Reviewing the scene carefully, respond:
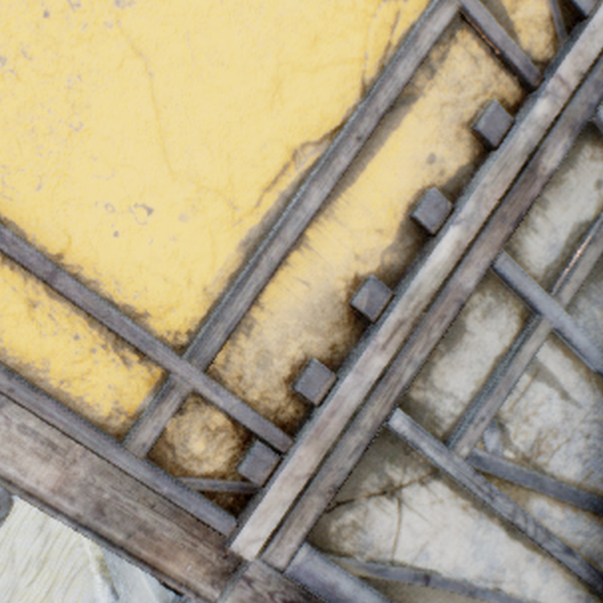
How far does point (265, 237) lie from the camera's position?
2.41 m

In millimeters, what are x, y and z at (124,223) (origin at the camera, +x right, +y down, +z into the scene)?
(-622, -267, 2168)

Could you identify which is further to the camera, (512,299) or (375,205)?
(512,299)

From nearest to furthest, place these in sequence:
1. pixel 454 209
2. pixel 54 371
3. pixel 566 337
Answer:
1. pixel 54 371
2. pixel 454 209
3. pixel 566 337

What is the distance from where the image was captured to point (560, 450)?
3.07 meters

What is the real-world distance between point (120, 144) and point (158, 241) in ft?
1.15

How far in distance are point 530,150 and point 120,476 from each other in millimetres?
2083

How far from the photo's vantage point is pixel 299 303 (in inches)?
98.0

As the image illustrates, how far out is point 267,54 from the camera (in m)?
2.38

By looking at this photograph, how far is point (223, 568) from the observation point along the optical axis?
94.2 inches

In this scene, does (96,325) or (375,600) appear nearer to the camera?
(96,325)

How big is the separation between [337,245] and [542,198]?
948 millimetres

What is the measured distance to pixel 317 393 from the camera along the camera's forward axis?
2.49 m

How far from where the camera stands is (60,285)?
2042mm

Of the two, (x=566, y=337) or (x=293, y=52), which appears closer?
(x=293, y=52)

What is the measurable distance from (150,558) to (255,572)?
417 millimetres

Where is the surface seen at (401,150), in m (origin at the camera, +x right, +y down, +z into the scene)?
(0.36, -0.57, 2.66)

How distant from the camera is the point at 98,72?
2112 millimetres

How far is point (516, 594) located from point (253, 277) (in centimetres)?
193

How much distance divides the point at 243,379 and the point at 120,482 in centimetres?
60

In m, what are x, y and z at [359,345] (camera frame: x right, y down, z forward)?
(0.21, 0.18, 2.62)

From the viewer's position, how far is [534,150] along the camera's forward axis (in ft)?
9.37

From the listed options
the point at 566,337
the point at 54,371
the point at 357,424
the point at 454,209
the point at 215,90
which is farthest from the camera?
the point at 566,337
